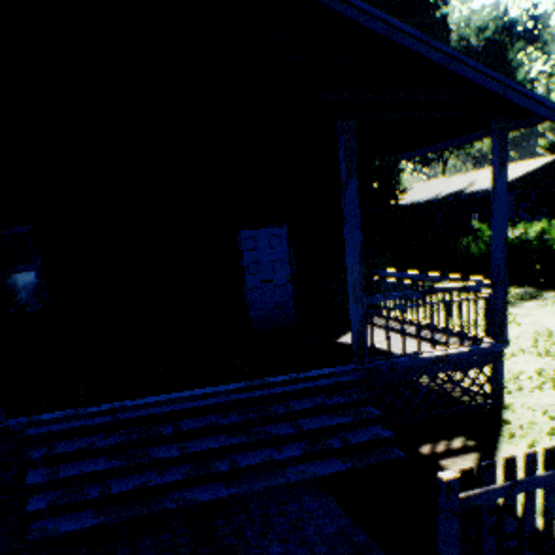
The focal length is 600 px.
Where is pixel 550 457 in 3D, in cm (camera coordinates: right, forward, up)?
(216, 444, -143)

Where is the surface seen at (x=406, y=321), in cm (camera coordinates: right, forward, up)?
(277, 1271, -100)

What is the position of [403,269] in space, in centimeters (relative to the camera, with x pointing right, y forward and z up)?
(707, 3387, 27)

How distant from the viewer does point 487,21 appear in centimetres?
4191

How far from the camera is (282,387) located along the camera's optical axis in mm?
8395

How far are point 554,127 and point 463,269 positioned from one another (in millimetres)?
46722

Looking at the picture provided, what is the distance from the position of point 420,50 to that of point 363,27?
2.63 feet

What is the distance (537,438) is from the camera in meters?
7.79

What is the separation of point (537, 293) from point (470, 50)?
25.9 metres

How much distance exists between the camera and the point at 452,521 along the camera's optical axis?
4115 mm

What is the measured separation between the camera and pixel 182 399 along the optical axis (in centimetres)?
809

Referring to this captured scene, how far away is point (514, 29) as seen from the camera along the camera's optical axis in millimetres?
41627

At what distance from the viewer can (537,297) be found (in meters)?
21.8

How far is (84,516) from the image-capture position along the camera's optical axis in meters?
6.67

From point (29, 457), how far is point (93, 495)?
951 millimetres

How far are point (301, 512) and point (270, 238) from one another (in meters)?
7.91

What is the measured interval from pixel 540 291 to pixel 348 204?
17348mm

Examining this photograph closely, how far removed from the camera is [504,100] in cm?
887
